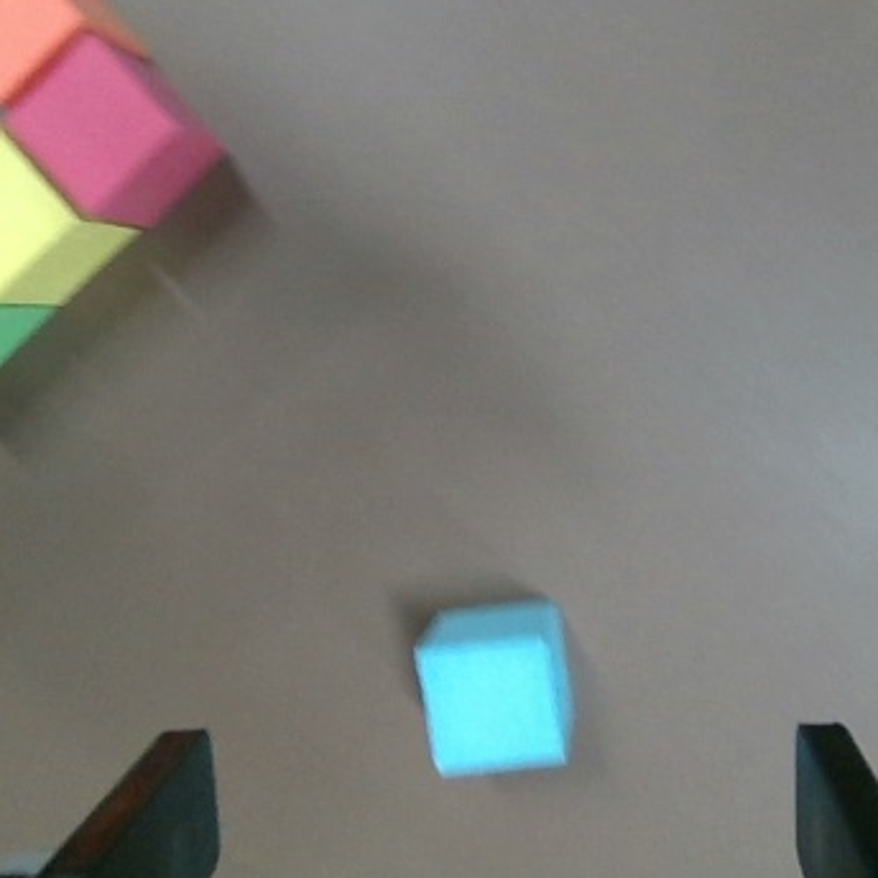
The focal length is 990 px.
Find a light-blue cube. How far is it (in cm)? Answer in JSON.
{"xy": [491, 685], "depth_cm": 45.6}
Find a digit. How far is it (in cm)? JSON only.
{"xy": [159, 848], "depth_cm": 13.1}
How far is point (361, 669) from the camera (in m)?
0.520
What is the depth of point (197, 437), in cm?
51.8
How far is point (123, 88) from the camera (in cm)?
44.5
